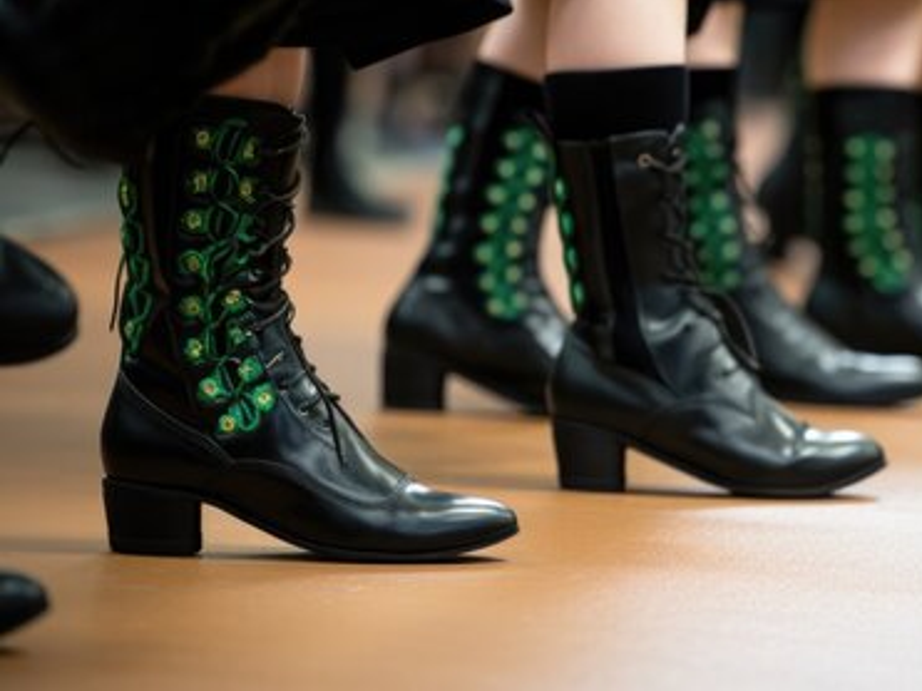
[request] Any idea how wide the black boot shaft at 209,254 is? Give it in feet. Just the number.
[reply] 0.3
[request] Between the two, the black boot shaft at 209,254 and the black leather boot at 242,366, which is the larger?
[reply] black leather boot
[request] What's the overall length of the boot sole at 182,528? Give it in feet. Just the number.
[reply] 0.8
